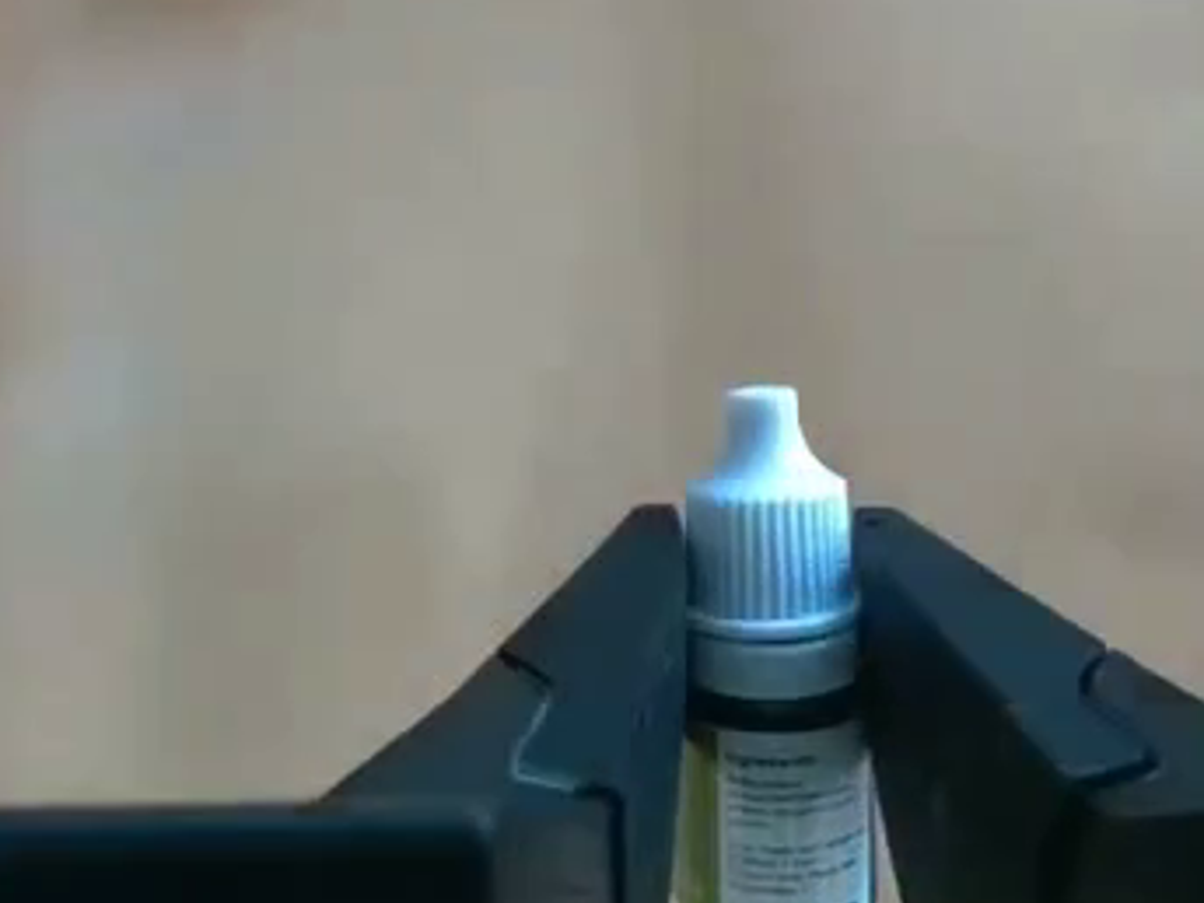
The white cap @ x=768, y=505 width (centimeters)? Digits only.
1.4
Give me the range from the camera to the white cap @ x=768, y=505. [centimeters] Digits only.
9.3
